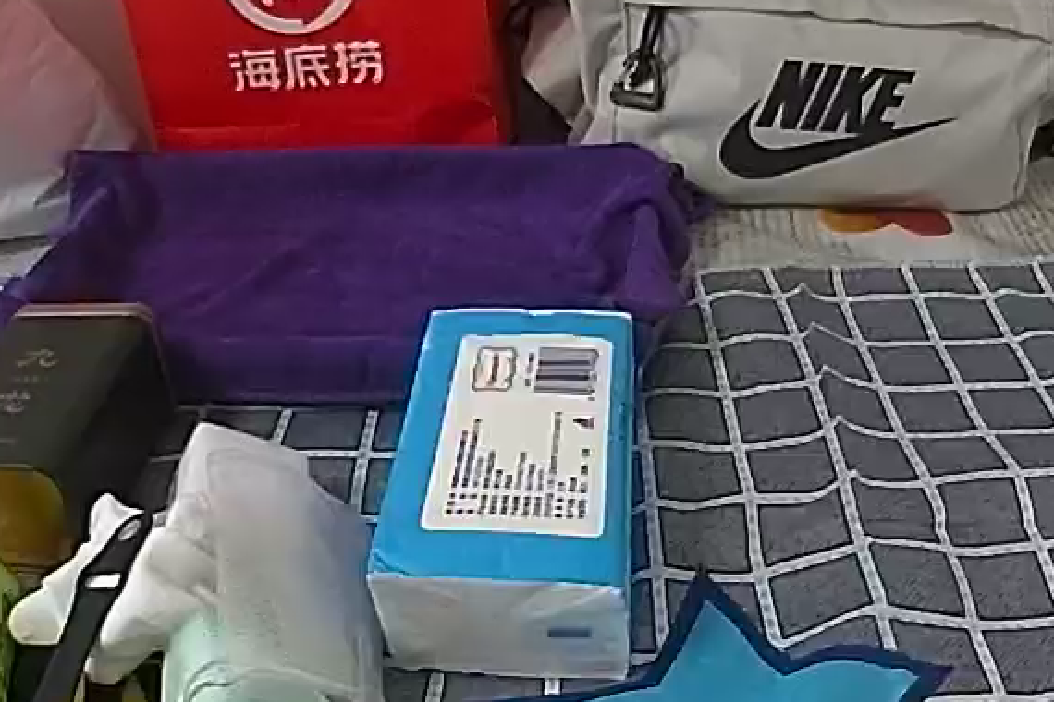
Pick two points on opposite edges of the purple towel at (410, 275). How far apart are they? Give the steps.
Real size ≈ 35.7 cm
Opposite edges: (18, 280), (682, 273)
Size in the image = √((682 − 18)² + (280 − 273)²) = 664 px
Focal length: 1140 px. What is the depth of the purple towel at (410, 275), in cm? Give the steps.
Depth = focal length × real size ÷ size in the image = 1140 × 35.7 ÷ 664 = 61.3 cm
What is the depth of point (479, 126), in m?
0.689
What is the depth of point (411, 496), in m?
0.414
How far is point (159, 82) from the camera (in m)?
0.688
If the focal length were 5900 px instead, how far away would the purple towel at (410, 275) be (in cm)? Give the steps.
Depth = focal length × real size ÷ size in the image = 5900 × 35.7 ÷ 664 = 317.2 cm
